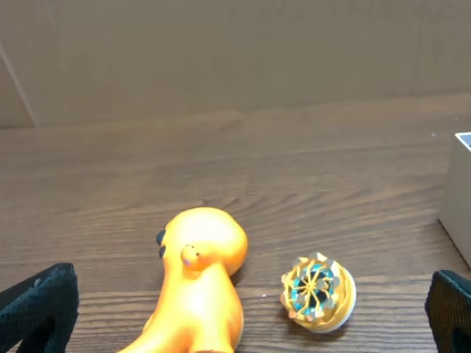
1. Suppose a fan blew on the small round gold toy near (319, 291) from the side that faces the centre of the picture. Which way would it get pushed, right or left?
right
2. Which direction, right or left as seen by the camera, moves the orange dinosaur toy near (200, 274) horizontally farther from the small round gold toy near (319, 291)?
left
